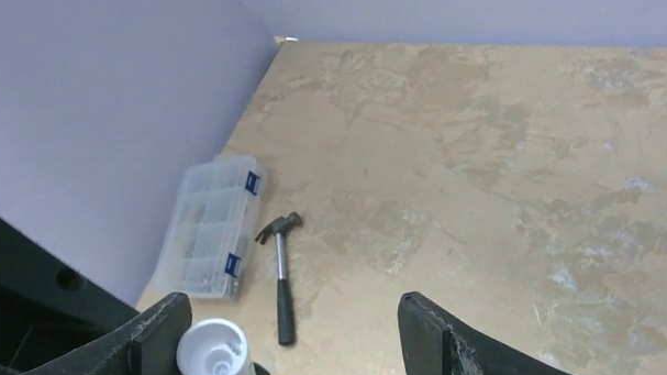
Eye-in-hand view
Along the gripper's pointing direction, how far is the fingertip plane from the black handle in centimetres? Number only. 26.1
How far must I translate sideways so my jaws align with the glue stick in centimetres? Number only. Count right as positive. -2.3
Which side would I find the black handle on relative to my fingers, left or right? left
